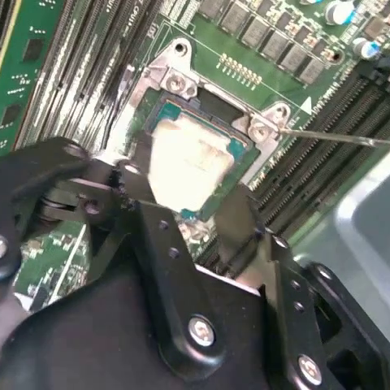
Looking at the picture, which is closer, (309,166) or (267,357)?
(267,357)

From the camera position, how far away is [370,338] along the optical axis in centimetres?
9.5

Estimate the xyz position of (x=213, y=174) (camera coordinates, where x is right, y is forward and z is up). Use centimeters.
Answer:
(0.9, 16.5, 1.1)

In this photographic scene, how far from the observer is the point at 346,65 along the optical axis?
14.9 centimetres

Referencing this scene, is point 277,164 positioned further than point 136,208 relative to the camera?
Yes

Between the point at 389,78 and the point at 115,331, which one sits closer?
the point at 115,331

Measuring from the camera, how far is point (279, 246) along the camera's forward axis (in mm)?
120

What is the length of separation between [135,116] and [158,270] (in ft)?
0.328

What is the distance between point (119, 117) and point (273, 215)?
10.2 cm

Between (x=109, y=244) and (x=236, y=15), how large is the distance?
102mm

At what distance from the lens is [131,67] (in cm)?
14.0

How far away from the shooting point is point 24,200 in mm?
76

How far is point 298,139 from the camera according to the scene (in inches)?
6.54

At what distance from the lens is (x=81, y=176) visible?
0.100 metres

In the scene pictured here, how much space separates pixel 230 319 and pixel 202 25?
116 millimetres

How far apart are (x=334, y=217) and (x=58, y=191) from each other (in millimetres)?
153

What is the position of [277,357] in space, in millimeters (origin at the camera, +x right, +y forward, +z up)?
(18, 70, -35)

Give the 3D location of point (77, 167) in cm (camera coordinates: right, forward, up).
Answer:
(-3.6, 9.8, 0.8)

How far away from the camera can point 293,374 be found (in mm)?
65

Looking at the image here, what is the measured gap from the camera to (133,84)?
14.4 centimetres

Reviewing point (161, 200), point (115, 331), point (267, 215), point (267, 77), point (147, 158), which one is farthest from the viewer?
point (267, 215)

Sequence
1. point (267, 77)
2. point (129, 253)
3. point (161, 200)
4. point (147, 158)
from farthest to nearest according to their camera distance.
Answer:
point (161, 200) → point (267, 77) → point (147, 158) → point (129, 253)

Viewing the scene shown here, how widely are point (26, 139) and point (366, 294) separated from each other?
0.177 metres
